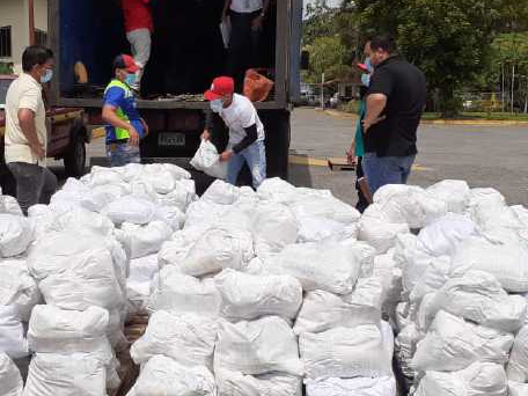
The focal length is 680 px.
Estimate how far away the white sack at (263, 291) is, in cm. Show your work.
Endpoints: (219, 295), (303, 295)
True size ≈ 31.8 cm
Size in pixels = 303 − 219 = 84 px
Depth = focal length × true size ÷ size in pixels = 680 × 31.8 ÷ 84 = 257.4 cm
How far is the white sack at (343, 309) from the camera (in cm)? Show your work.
Endpoints: (295, 319), (382, 305)
True size ≈ 33.6 cm
Size in pixels = √((382 − 295)² + (319 − 305)²) = 88 px
Depth = focal length × true size ÷ size in pixels = 680 × 33.6 ÷ 88 = 259.6 cm
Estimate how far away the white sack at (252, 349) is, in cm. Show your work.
Endpoints: (215, 345), (298, 345)
True size ≈ 30.9 cm
Size in pixels = 298 − 215 = 83 px
Depth = focal length × true size ÷ size in pixels = 680 × 30.9 ÷ 83 = 253.2 cm
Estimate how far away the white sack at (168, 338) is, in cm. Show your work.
Endpoints: (132, 343), (214, 346)
True size ≈ 32.1 cm
Size in pixels = √((214 − 132)² + (346 − 343)²) = 82 px
Depth = focal length × true size ÷ size in pixels = 680 × 32.1 ÷ 82 = 266.2 cm
